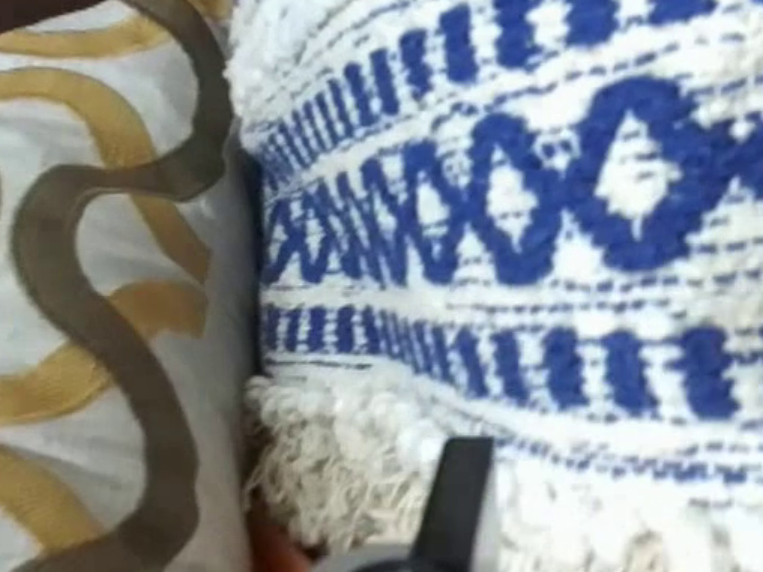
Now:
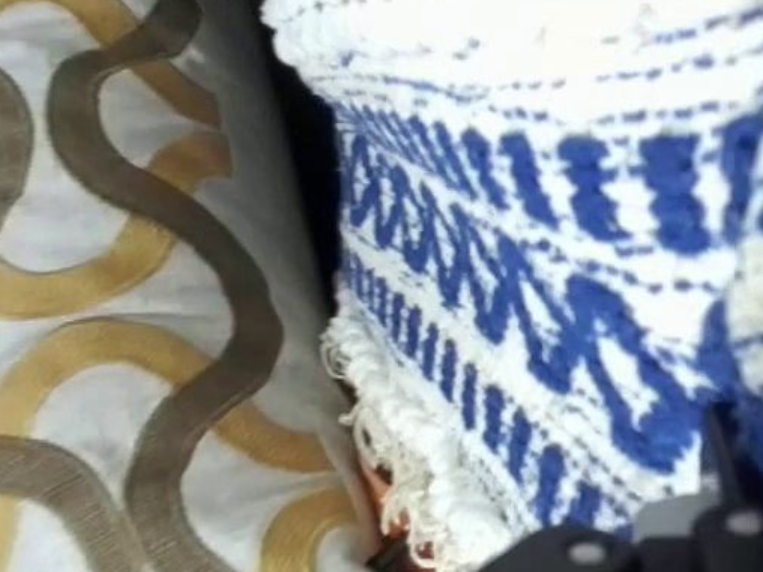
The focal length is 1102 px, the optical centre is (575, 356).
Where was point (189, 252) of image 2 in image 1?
[121, 402]
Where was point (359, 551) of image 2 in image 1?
out of view
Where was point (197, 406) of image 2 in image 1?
out of view
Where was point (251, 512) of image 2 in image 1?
out of view
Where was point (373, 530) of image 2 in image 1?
out of view
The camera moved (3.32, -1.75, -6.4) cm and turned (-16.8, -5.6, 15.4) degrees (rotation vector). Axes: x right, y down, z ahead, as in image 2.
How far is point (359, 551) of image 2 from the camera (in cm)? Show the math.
Same point in image 1: out of view, so can't triangulate
Depth ~ 40.0 cm
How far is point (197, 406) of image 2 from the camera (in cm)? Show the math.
Same point in image 1: out of view, so can't triangulate
Depth ~ 41.5 cm
